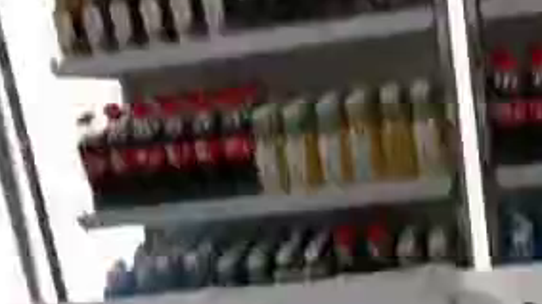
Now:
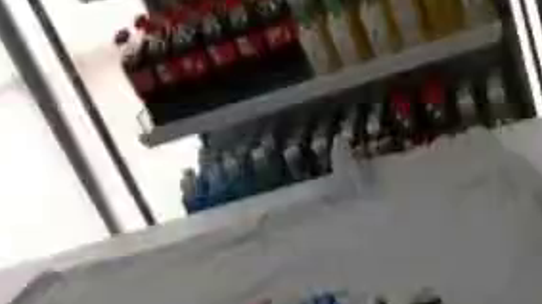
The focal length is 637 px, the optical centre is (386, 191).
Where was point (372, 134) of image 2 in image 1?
[308, 261]
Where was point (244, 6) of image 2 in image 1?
[209, 114]
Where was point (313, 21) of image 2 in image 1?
[272, 142]
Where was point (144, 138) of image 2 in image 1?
[83, 220]
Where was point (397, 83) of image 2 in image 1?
[343, 216]
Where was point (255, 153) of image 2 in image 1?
[190, 257]
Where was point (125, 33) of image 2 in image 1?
[90, 115]
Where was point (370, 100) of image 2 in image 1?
[314, 227]
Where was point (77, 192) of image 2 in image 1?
[9, 261]
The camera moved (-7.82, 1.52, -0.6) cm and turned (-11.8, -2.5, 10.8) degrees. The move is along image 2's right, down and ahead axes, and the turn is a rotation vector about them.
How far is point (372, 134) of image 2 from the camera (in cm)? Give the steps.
In image 1: (308, 261)
Lens distortion: small
Corrected for the turn = (308, 261) rotated by (11.8, 2.5, -10.8) degrees = (338, 141)
Parallax in x = 338 − 372 = -34 px
Pixels from centre = 338 − 386 = -48 px
Depth = (focal length × move right − pixels from centre × move ahead) ÷ parallax = (637 × (-7.82) − (-48) × (-0.6)) ÷ (-34) = (-4981.34 − 28.8) ÷ (-34) = -5010.14 ÷ (-34) = 147.4 cm
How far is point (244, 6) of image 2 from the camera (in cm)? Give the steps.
In image 1: (209, 114)
Lens distortion: small
Corrected for the turn = (209, 114) rotated by (11.8, 2.5, -10.8) degrees = (208, 12)
Parallax in x = 208 − 244 = -36 px
Pixels from centre = 208 − 386 = -178 px
Depth = (focal length × move right − pixels from centre × move ahead) ÷ parallax = (637 × (-7.82) − (-178) × (-0.6)) ÷ (-36) = (-4981.34 − 106.8) ÷ (-36) = -5088.14 ÷ (-36) = 141.3 cm
